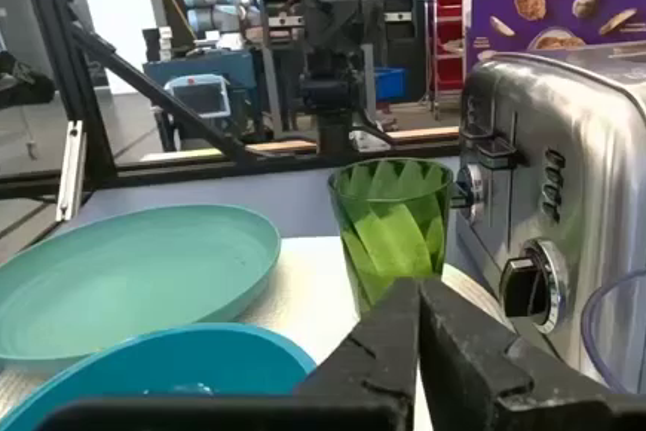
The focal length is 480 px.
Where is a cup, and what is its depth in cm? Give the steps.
Position in the image: (385, 259)
Edges: (342, 242), (448, 218)
Size in the image = √((448 - 342)² + (242 - 218)²) = 109 px
Physical size ≈ 7.4 cm
Depth = focal length · physical size / size in the image = 480 · 7.4 / 109 = 32.6 cm
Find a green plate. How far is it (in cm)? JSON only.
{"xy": [161, 268], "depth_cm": 46.2}
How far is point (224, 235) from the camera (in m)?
0.485
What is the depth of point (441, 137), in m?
0.791
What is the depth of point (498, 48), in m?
0.505
